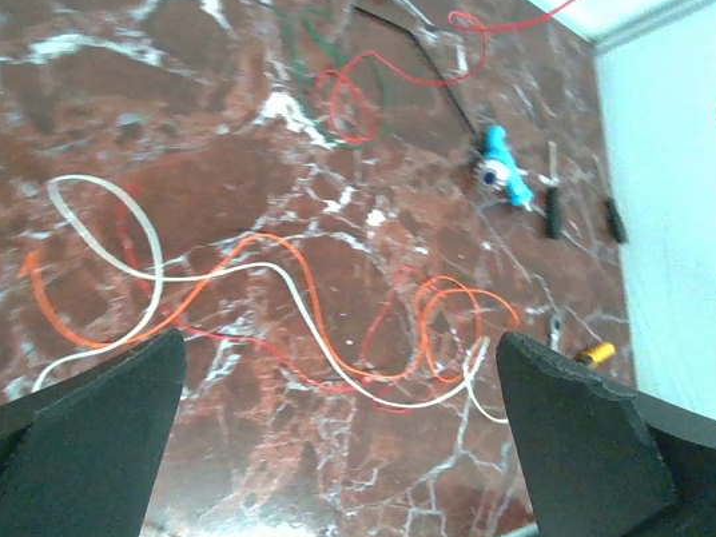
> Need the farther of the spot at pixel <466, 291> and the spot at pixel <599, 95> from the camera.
the spot at pixel <599, 95>
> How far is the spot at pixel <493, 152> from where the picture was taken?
60.1 centimeters
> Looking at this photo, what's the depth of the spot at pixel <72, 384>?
9.7 centimeters
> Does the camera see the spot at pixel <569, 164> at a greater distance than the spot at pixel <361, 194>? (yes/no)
yes
